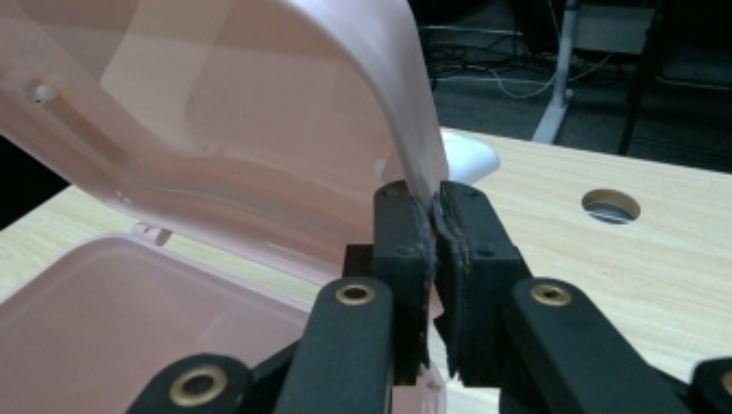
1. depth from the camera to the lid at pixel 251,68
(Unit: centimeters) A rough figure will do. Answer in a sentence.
Along the camera's viewing axis, the lid at pixel 251,68 is 16 cm out.
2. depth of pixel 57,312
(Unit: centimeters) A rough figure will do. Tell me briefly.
Along the camera's viewing axis, pixel 57,312 is 26 cm out.
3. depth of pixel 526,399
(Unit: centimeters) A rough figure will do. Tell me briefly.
Along the camera's viewing axis, pixel 526,399 is 7 cm out.
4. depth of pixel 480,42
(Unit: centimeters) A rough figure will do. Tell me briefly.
Along the camera's viewing axis, pixel 480,42 is 218 cm out.
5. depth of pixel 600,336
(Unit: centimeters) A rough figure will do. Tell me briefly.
Along the camera's viewing axis, pixel 600,336 is 6 cm out.
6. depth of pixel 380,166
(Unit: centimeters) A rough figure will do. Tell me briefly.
Along the camera's viewing axis, pixel 380,166 is 16 cm out.
